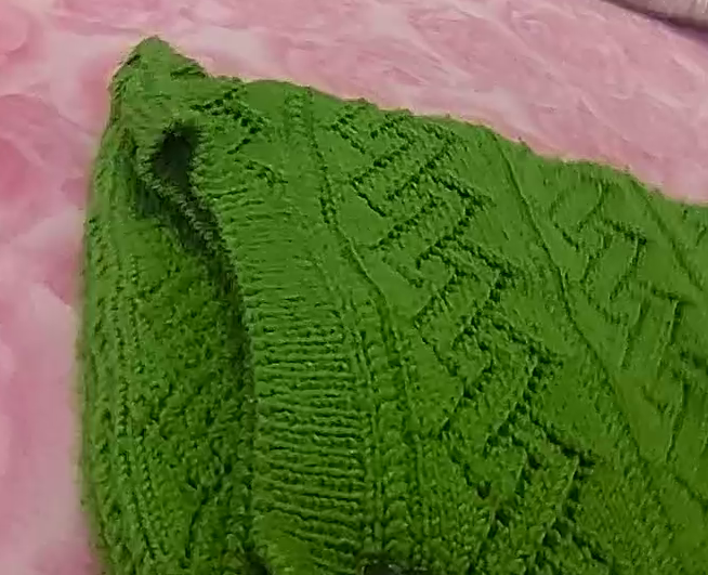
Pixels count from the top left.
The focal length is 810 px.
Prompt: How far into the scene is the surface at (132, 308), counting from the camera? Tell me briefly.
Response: Close to 20.3 cm.

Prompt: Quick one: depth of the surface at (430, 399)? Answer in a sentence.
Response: It's about 19.9 cm away.

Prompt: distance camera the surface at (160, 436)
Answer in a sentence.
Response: I'd estimate 17.4 cm.

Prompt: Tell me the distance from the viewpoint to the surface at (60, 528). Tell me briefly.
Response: Roughly 16.7 cm.

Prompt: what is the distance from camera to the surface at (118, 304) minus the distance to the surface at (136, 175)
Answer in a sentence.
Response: I'd say -4.1 cm.

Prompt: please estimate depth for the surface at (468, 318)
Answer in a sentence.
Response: It's 23.0 cm away.

